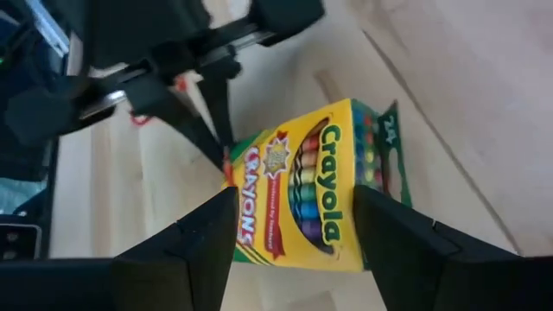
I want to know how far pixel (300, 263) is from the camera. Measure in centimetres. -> Roughly 11.7cm.
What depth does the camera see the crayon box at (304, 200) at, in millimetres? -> It's roughly 119mm from the lens.
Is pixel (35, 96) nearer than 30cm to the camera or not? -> yep
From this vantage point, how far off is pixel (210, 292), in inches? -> The camera is 2.9in from pixel (210, 292).
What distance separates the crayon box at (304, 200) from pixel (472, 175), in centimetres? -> It comes to 8.9cm.
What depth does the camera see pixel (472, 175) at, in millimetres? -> Pixel (472, 175) sits about 139mm away.
